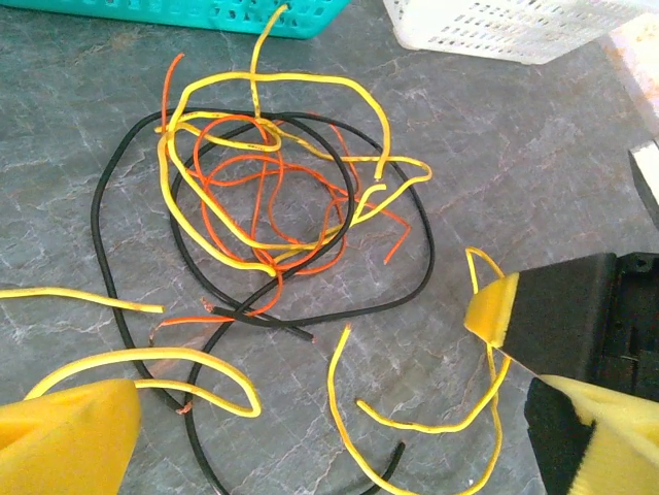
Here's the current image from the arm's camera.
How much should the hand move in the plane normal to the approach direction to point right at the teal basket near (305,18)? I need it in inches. 0.7in left, 3.6in up
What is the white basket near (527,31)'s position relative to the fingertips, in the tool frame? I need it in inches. 6.3in right, 3.5in up, 11.9in forward
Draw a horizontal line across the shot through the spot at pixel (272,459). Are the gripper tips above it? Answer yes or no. yes
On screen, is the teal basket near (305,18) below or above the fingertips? above
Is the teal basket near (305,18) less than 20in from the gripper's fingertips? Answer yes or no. yes
